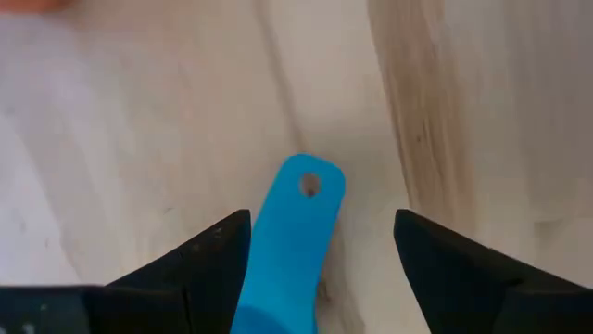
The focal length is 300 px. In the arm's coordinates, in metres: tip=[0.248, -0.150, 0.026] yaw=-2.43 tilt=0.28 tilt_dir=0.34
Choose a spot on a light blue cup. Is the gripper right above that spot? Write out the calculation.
Light blue cup: pixel (292, 243)
Spot straight below the gripper: (333, 206)
Offset right in the picture ~ -0.016 m
Offset up in the picture ~ -0.015 m
Picture right, in the arm's axes = (cos(yaw), sin(yaw)) = (cos(-2.43), sin(-2.43)) = (-0.757, -0.653)
Picture up, in the arm's axes = (-sin(yaw), cos(yaw)) = (0.653, -0.757)
Move = offset right * picture right + offset up * picture up = -0.016 * (-0.757, -0.653) + (-0.015) * (0.653, -0.757) = (0.002, 0.022) m
Target = tip + move = (0.248, -0.150) + (0.002, 0.022) = (0.250, -0.128) m
Length of the move = sqrt(0.002**2 + 0.022**2) = 0.022 m
Lined up (within 0.02 m)? 0.022 >= 0.02, so no
